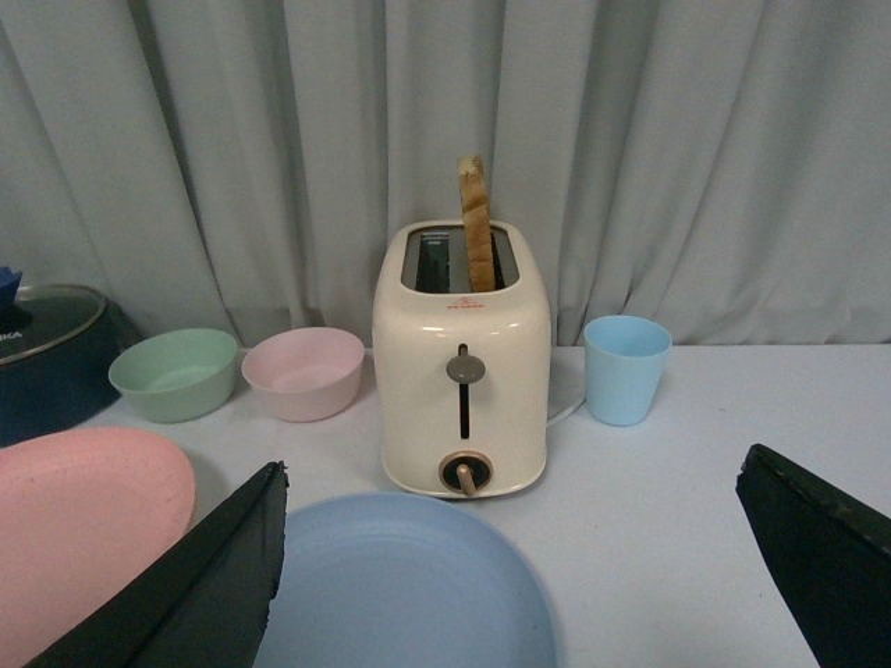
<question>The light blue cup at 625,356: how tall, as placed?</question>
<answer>I'd say 8.2 cm.</answer>
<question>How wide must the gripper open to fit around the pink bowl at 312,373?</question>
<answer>Around 11.5 cm, I'd say.</answer>
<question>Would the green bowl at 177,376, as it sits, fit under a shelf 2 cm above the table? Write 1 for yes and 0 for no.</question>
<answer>0</answer>
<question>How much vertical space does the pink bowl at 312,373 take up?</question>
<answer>It stands 4.6 cm high.</answer>
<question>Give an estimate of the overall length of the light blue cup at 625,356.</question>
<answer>Probably 10.2 cm.</answer>
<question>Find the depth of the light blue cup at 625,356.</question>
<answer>46.8 cm or so.</answer>
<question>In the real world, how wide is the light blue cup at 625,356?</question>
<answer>Roughly 6.5 cm.</answer>
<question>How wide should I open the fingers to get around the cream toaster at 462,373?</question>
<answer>Something like 12.1 cm.</answer>
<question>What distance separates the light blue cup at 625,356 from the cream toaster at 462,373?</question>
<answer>Roughly 18.5 cm.</answer>
